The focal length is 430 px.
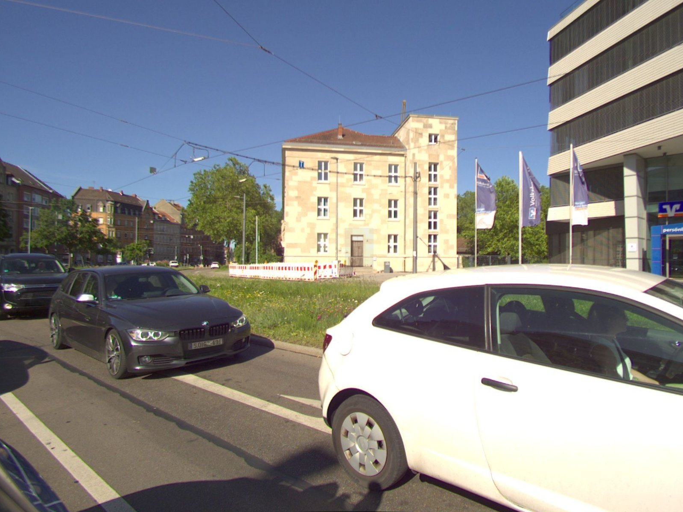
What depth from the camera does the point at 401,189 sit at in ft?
142

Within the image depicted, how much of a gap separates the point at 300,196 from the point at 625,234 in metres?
27.7

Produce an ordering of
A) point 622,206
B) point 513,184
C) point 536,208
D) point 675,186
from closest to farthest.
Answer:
point 536,208, point 675,186, point 622,206, point 513,184

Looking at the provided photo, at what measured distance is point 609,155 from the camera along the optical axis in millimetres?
28314

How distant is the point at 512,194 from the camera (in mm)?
65331

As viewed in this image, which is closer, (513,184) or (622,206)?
(622,206)

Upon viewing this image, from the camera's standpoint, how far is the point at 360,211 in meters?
44.5

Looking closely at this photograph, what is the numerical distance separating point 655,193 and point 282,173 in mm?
37503

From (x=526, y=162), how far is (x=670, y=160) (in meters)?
13.3

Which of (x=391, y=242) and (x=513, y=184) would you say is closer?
(x=391, y=242)

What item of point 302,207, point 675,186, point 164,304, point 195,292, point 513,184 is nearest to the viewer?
point 164,304

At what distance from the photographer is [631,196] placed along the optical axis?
90.7 feet

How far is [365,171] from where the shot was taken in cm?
4294

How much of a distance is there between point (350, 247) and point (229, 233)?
109ft

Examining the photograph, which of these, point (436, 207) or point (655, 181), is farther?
point (436, 207)

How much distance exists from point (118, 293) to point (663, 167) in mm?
33787

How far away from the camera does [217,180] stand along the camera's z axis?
2553 inches

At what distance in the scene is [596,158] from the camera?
29.5 meters

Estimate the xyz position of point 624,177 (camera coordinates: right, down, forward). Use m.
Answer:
(18.92, -5.10, 27.86)

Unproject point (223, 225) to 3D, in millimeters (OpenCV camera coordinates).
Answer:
(-16856, -4175, 61666)

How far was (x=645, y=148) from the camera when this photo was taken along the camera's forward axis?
86.2 feet

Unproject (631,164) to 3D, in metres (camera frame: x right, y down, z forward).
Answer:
(19.21, -5.92, 27.57)

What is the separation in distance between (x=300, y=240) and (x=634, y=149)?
27.9 m
